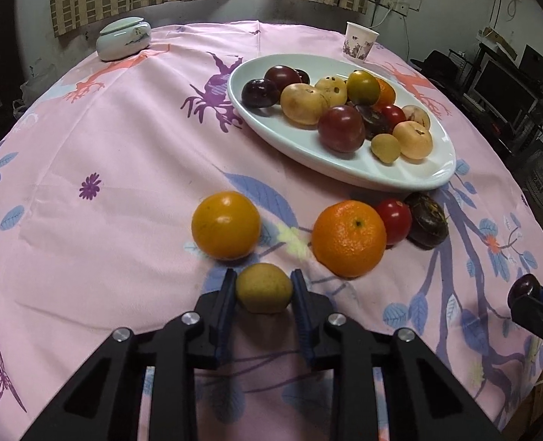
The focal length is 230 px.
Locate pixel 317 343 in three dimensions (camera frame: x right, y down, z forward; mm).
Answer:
(16, 43, 72)

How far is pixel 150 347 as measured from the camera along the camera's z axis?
6.4 cm

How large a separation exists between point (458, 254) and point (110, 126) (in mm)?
367

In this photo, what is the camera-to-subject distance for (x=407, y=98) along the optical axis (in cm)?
25.1

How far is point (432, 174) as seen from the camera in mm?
183

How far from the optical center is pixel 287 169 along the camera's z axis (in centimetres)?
17.4

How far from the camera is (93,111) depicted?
0.207m

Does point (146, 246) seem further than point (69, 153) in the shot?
No

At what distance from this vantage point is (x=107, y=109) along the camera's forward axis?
0.210 metres

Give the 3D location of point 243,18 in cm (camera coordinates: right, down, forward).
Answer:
(-11.9, -94.5, 77.7)

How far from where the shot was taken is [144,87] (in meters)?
0.241

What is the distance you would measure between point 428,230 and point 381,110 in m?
0.150

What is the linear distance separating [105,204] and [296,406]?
0.601 feet

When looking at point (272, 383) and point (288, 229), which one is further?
point (288, 229)

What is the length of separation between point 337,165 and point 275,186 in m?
0.048

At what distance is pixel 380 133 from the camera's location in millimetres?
199

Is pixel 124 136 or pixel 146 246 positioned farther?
pixel 124 136
